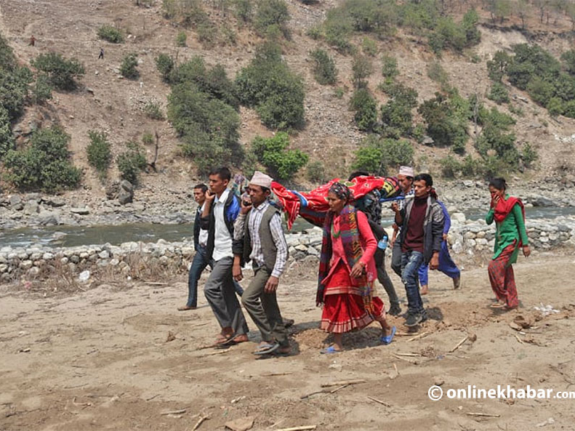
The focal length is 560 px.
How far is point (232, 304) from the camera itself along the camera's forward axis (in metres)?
5.23

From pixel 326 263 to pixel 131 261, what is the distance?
4.79 metres

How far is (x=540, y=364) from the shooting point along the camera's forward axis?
4272 mm

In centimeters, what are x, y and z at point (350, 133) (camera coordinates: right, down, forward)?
(392, -509, 3447)

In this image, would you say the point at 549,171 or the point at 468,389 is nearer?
the point at 468,389

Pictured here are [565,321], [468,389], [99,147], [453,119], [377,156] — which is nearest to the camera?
[468,389]

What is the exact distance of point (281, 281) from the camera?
8297mm

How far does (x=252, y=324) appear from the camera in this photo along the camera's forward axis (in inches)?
235

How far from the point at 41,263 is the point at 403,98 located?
31324mm

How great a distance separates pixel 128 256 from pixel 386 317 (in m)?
4.82

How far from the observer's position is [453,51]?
50.1m

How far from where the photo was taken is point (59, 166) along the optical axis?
23.9m

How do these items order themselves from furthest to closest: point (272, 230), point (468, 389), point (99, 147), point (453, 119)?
point (453, 119), point (99, 147), point (272, 230), point (468, 389)

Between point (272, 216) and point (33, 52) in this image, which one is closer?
point (272, 216)

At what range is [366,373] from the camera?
13.9ft

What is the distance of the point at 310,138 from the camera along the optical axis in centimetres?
3303

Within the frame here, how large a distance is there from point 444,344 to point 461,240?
5.63 meters

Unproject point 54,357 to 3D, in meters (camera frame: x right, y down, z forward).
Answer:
(-2.05, 1.26, 4.91)

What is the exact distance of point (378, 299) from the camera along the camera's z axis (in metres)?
4.84

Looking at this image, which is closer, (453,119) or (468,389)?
(468,389)

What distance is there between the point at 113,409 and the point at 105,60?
113 feet

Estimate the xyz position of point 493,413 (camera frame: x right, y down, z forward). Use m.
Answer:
(1.29, 1.24, 3.49)

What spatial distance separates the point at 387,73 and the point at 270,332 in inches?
1564
